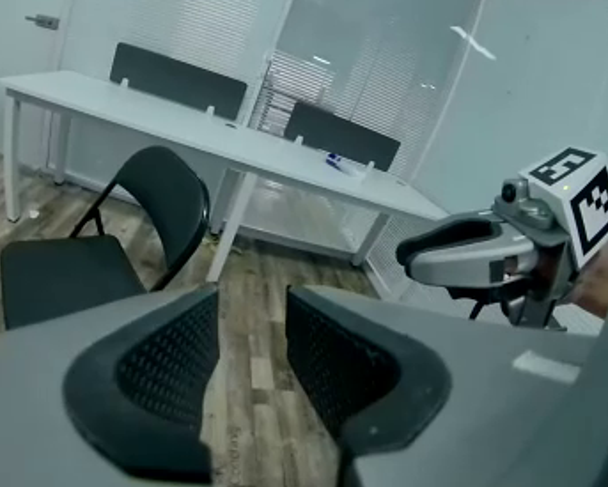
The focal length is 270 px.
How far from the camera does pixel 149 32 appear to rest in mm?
976

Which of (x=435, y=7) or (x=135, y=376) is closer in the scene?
(x=135, y=376)

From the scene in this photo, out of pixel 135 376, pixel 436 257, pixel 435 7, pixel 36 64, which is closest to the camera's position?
pixel 135 376

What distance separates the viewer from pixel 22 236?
2.985ft

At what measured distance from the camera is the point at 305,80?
136.5 cm

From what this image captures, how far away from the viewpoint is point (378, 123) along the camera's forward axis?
5.374ft

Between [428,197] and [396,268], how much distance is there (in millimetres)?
531

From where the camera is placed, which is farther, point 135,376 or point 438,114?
point 438,114

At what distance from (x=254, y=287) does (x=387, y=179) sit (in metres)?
1.061

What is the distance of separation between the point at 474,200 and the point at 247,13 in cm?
166.8

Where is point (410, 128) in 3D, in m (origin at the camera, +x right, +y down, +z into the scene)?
(0.767, -0.749, 1.719)

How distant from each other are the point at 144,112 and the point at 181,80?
413mm

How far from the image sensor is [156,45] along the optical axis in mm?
1031

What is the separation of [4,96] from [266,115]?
182.7cm

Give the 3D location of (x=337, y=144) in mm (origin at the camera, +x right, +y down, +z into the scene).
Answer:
(231, -616, 1633)

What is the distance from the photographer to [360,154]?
1717 mm

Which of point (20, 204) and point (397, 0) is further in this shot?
point (397, 0)

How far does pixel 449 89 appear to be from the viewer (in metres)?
1.586

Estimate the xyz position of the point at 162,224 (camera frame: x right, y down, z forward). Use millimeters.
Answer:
(-360, -35, 630)

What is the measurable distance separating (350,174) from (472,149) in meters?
0.790

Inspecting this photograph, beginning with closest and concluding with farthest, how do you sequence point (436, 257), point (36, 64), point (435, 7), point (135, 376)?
point (135, 376) < point (436, 257) < point (36, 64) < point (435, 7)

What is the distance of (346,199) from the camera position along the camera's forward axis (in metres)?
1.232

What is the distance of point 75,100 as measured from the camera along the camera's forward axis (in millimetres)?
695
